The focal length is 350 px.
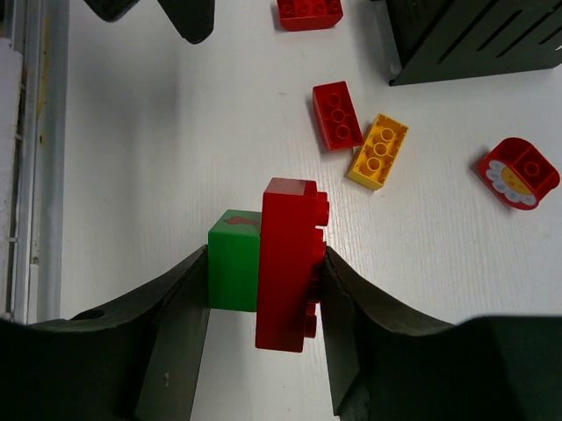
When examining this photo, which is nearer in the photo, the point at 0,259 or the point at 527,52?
the point at 0,259

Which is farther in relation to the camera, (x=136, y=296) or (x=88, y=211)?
(x=88, y=211)

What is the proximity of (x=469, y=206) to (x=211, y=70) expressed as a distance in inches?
11.24

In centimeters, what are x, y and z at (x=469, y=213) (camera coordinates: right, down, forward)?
(18.3, -0.2, 33.3)

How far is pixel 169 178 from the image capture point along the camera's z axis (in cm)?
31.4

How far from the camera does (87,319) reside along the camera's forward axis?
71mm

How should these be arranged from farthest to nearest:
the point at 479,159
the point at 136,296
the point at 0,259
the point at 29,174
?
the point at 479,159 > the point at 29,174 > the point at 0,259 > the point at 136,296

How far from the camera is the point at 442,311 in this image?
315 millimetres

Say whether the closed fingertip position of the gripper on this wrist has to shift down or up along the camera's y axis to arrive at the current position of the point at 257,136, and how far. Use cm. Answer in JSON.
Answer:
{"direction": "up", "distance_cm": 9.2}

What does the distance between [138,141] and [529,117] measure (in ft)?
1.298

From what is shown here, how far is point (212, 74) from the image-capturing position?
334 mm

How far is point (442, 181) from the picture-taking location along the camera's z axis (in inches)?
13.24

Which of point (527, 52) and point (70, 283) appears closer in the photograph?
point (70, 283)

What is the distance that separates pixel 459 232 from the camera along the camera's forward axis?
0.329 metres

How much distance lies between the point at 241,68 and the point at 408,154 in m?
0.185

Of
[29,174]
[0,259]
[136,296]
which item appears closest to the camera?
[136,296]

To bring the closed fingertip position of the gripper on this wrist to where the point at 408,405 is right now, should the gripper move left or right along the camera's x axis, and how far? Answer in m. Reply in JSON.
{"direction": "right", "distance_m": 0.027}

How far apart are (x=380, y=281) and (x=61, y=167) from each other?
0.314 m

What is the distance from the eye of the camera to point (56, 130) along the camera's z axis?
0.328 meters

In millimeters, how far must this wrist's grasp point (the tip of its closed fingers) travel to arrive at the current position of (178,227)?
180

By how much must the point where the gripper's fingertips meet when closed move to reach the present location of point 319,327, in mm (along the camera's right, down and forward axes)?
(40, 82, 153)

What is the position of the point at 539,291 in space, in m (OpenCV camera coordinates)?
(0.248, 0.073, 0.327)

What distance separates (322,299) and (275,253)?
2.4 centimetres

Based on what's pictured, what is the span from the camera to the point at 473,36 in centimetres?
28.2

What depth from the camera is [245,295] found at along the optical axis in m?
0.130

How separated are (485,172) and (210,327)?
29.4 cm

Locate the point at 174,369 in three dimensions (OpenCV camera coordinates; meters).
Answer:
(-0.028, 0.040, 0.090)
